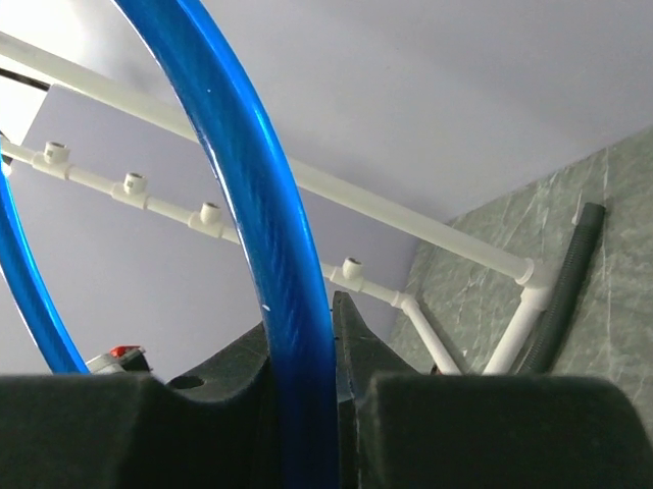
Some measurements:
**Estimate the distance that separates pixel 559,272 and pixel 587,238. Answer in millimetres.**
Approximately 50 mm

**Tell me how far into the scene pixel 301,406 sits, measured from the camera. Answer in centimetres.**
Approximately 8.5 cm

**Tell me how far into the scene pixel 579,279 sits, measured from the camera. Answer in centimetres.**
Approximately 48.5 cm

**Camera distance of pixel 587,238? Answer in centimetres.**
Approximately 48.9 cm

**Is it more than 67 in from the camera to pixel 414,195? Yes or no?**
No

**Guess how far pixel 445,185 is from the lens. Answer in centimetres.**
Approximately 79.3 cm

